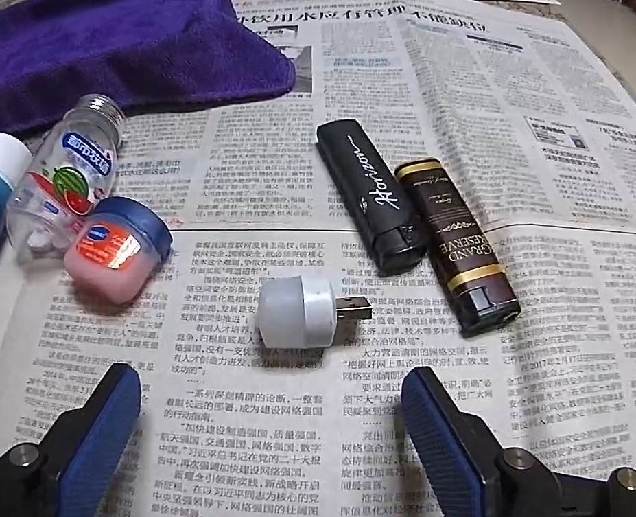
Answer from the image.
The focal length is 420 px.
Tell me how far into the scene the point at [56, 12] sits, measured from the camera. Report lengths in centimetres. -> 31.4 cm
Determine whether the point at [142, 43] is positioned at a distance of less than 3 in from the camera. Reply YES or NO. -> NO
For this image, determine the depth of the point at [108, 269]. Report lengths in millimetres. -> 136 mm
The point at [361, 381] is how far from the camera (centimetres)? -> 13.4 cm
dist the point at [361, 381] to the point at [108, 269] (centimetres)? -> 9.6 cm
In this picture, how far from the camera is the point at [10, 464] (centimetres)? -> 5.9 cm
